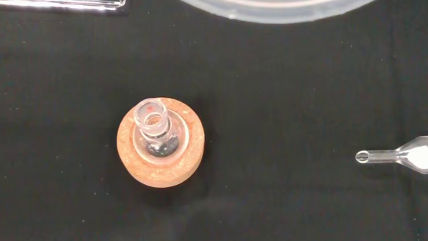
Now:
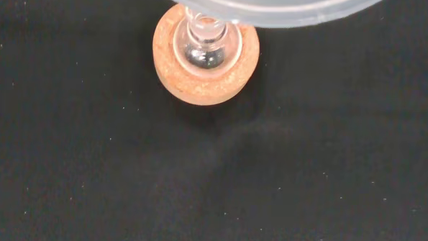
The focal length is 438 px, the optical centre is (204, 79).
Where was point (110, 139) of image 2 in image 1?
[83, 220]
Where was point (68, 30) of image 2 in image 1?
[51, 129]
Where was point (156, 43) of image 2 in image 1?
[119, 138]
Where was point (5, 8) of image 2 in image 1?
[1, 113]
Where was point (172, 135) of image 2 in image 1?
[135, 215]
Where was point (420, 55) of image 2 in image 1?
[345, 137]
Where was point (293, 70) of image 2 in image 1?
[238, 154]
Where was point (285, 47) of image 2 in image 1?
[231, 134]
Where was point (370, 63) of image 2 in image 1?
[303, 145]
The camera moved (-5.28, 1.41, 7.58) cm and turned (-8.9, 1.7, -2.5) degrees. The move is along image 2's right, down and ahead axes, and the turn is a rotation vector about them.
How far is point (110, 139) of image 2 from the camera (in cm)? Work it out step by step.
In image 1: (83, 220)
Lens distortion: small
Corrected for the turn = (83, 220) rotated by (8.9, -1.7, 2.5) degrees = (69, 143)
Shift in x = 69 - 110 = -41 px
Pixels from centre = 69 - 204 = -135 px
Depth = (focal length · move right - pixels from centre · move ahead) / shift = (438 · (-5.28) - (-135) · 7.58) / (-41) = (-2312.64 - (-1023.3)) / (-41) = -1289.34 / (-41) = 31.4 cm
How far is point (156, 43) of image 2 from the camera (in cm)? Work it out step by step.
In image 1: (119, 138)
Lens distortion: small
Corrected for the turn = (119, 138) rotated by (8.9, -1.7, 2.5) degrees = (105, 66)
Shift in x = 105 - 156 = -51 px
Pixels from centre = 105 - 204 = -99 px
Depth = (focal length · move right - pixels from centre · move ahead) / shift = (438 · (-5.28) - (-99) · 7.58) / (-51) = (-2312.64 - (-750.42)) / (-51) = -1562.22 / (-51) = 30.6 cm
